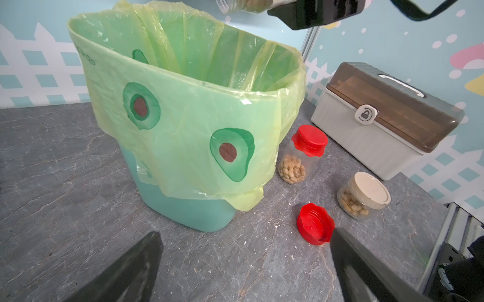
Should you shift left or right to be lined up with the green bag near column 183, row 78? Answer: Left.
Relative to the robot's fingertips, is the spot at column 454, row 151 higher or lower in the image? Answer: Higher.
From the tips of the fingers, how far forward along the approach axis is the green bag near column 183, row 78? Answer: 2.3 inches.
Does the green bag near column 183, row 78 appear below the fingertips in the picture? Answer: No.
